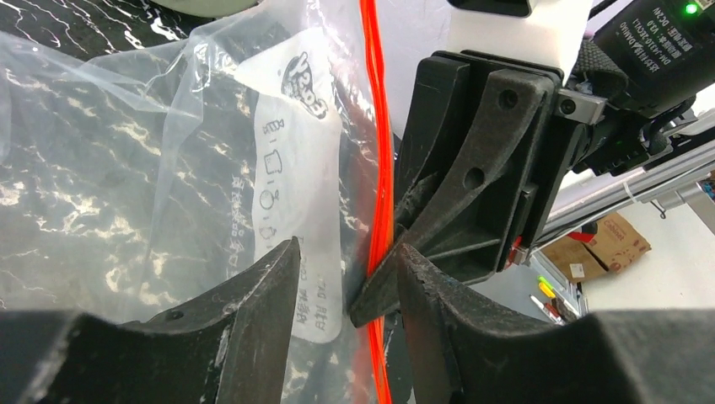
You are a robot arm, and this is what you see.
The distance from the camera to point (504, 56) is 15.8 cm.
A straight line from point (388, 248) to point (495, 228) would be 5.4 cm long.
From where the picture was taken, point (452, 268) is about 17.8 cm away.
